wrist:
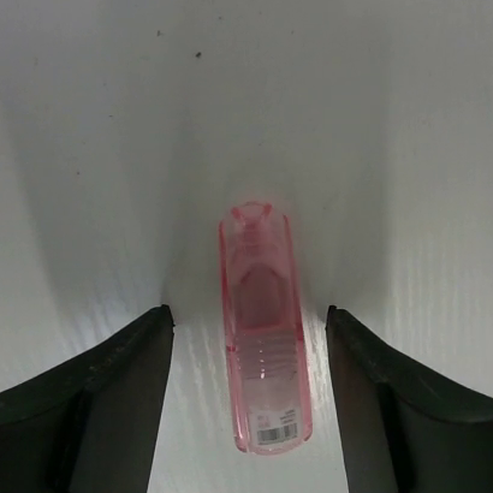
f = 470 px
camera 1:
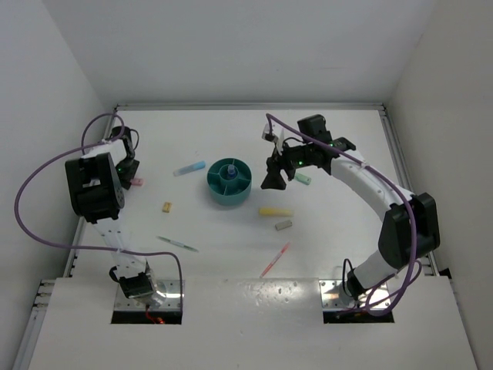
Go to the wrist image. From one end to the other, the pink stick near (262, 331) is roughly 8 centimeters.
